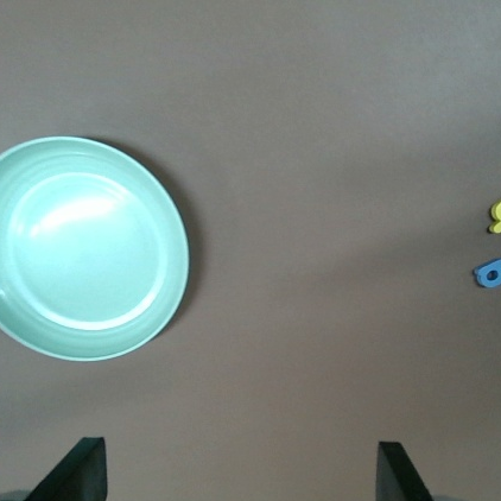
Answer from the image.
how far left-right is the blue plate at (x=71, y=238) relative to the hand
In mm, please. Leave out the unit. Use signs: + is right. -172
